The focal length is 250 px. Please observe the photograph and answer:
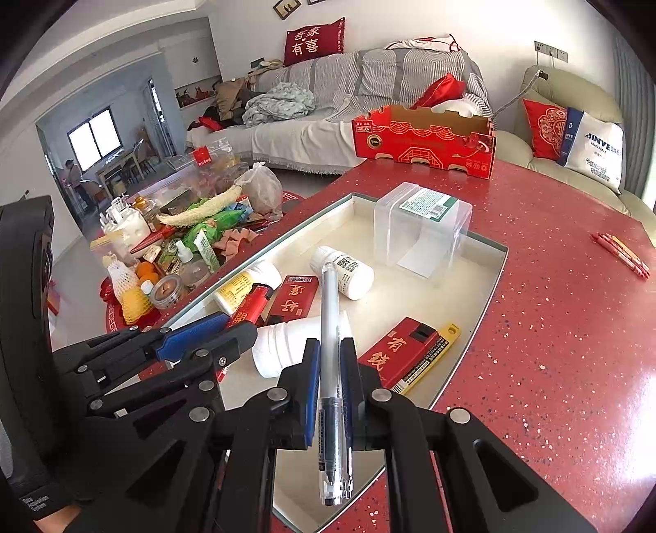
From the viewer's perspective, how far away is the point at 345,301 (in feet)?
0.75

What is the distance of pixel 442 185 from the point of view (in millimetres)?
379

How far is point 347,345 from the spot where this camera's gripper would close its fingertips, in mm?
20

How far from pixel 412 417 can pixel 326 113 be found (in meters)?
1.86

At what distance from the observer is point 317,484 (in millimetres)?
127

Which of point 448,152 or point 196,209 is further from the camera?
point 196,209

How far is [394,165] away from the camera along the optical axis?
1.499 feet

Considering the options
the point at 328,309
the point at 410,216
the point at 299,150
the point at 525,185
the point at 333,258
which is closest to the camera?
the point at 328,309

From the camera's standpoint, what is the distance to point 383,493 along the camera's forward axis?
0.387 feet

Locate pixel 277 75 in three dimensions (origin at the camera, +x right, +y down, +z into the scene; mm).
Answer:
(-496, -1930, 1755)

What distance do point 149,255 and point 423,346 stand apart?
75.2 centimetres

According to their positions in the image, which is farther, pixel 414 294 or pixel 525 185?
pixel 525 185

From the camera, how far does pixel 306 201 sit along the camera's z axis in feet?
1.27

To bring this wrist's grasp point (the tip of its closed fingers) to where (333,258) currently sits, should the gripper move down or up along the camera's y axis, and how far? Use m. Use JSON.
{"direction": "up", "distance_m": 0.056}

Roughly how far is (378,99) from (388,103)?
0.08 meters

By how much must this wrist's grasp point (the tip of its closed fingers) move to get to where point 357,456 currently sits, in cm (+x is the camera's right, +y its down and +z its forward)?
(1.7, 7.9, 0.8)

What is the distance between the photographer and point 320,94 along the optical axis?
1591mm

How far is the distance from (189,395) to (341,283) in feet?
0.51

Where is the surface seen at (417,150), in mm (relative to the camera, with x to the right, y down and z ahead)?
(170, -254, 424)

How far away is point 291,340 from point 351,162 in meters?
1.29

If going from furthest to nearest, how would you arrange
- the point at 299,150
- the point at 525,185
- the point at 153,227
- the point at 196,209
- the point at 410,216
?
the point at 299,150 → the point at 153,227 → the point at 196,209 → the point at 525,185 → the point at 410,216

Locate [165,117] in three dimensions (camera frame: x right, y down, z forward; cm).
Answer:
(-304.2, -301.7, 317.6)

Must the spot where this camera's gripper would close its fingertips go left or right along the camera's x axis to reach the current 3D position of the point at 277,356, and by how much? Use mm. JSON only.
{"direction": "left", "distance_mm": 36}

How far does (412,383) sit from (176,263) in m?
0.62

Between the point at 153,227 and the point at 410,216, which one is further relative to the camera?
the point at 153,227

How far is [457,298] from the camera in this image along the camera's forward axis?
8.39 inches

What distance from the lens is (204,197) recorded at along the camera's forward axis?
0.70 metres
